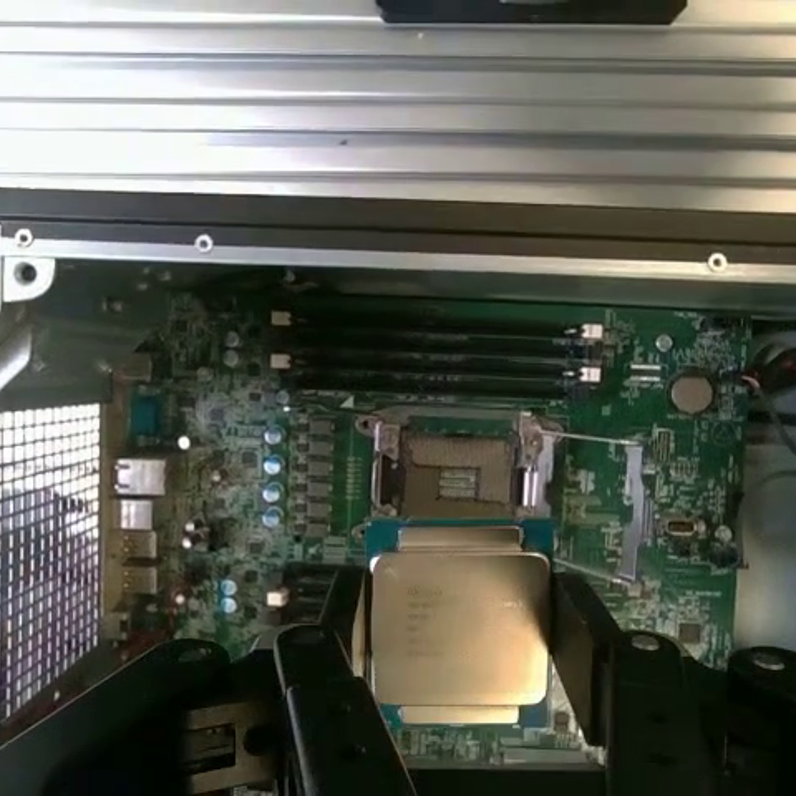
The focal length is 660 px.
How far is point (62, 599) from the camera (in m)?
0.260
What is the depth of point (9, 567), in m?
0.215
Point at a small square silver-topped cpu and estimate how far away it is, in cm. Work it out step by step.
Pixel: (460, 621)
Edge pixels: (460, 551), (460, 705)
Size in the image = 705 - 551 = 154 px
True size ~ 3.3 cm
Depth = focal length * true size / size in the image = 660 * 3.3 / 154 = 14.1 cm
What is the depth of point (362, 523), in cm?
33.2
